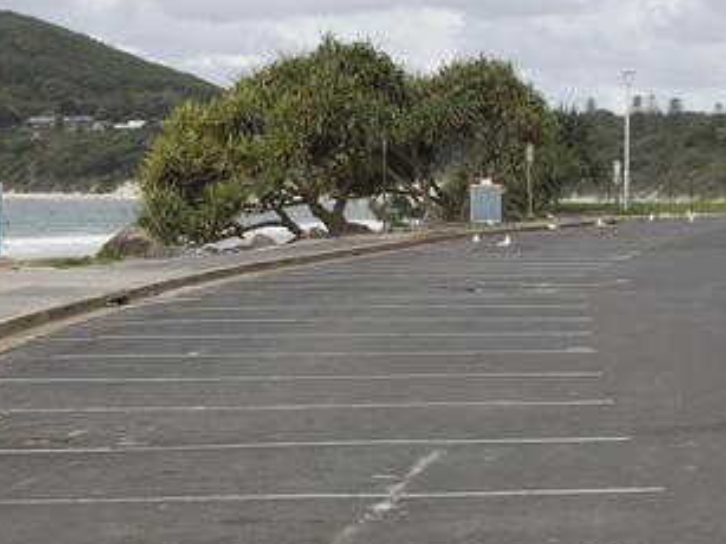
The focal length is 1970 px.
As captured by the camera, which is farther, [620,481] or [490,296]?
[490,296]

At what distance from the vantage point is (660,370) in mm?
16551

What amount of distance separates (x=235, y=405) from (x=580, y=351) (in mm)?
4913

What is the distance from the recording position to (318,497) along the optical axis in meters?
10.3

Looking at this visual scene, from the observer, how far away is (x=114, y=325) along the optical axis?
2212cm

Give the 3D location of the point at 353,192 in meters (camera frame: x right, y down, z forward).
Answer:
(-0.29, -2.42, 60.20)

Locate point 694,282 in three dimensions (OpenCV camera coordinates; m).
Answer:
(4.81, 0.16, 28.98)

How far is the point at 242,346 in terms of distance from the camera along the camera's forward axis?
63.2ft

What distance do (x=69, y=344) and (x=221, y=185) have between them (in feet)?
113

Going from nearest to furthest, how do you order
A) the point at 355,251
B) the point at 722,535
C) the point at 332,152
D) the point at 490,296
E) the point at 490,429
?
1. the point at 722,535
2. the point at 490,429
3. the point at 490,296
4. the point at 355,251
5. the point at 332,152

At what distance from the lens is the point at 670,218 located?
7013 centimetres

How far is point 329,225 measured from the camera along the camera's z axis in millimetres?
57619

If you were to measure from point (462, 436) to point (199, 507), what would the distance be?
9.85 ft

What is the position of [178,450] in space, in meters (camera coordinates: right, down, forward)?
(-1.15, 1.11, 12.21)

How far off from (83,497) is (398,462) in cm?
206

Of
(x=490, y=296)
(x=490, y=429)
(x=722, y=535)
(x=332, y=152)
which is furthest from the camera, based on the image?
(x=332, y=152)

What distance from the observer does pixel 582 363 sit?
682 inches

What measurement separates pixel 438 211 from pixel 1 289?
37153 mm

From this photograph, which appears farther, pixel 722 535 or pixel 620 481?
pixel 620 481

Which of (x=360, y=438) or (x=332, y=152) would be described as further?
(x=332, y=152)

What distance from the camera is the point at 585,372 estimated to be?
54.2 feet

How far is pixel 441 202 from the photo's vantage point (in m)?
63.1

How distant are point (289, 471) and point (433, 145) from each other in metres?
52.3
